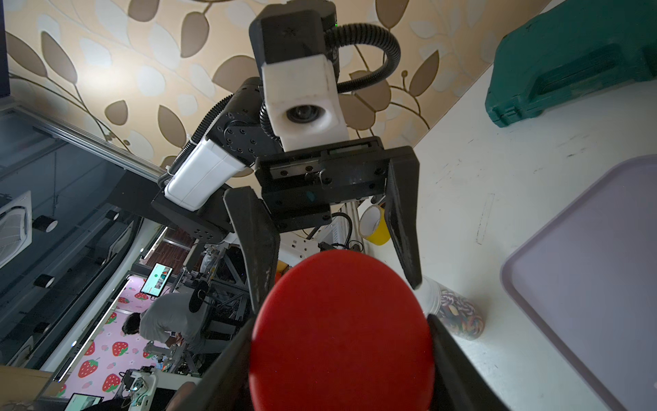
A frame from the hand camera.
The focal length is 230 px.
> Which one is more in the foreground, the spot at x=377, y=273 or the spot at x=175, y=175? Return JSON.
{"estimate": "spot at x=377, y=273"}
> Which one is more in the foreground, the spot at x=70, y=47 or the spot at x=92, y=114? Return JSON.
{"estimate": "spot at x=70, y=47"}
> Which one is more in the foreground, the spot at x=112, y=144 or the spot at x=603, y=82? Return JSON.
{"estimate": "spot at x=603, y=82"}
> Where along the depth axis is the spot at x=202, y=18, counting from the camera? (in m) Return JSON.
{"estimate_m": 0.545}
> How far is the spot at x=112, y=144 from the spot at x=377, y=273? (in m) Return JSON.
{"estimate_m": 0.965}
